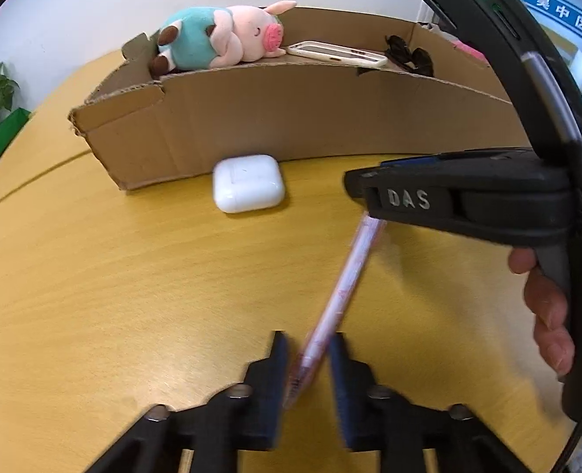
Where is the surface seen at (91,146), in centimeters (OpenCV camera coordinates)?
(-12.9, -6.3, 13.2)

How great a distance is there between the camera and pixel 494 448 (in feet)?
0.126

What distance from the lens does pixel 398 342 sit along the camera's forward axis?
0.416ft

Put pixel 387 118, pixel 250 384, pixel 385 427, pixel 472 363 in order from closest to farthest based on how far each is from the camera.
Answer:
pixel 385 427
pixel 250 384
pixel 472 363
pixel 387 118

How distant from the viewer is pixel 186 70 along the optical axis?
11.66 inches

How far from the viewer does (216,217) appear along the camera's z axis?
17.0cm

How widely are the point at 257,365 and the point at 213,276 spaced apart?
6.8 cm

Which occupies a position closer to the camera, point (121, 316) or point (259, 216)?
point (121, 316)

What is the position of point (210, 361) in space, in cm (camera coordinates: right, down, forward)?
(-4.1, 6.1, 12.1)

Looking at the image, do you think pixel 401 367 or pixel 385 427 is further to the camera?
pixel 401 367

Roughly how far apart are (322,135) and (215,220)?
0.310ft

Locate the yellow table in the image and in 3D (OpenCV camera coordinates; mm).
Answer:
(90, 296), at (-131, 34, 137)

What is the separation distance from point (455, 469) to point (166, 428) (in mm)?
81

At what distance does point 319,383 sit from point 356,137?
0.550 feet

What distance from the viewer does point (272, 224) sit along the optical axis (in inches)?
6.59

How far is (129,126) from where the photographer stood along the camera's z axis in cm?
13.3

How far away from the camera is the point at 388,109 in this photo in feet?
0.547

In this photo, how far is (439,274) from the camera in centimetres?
14.9
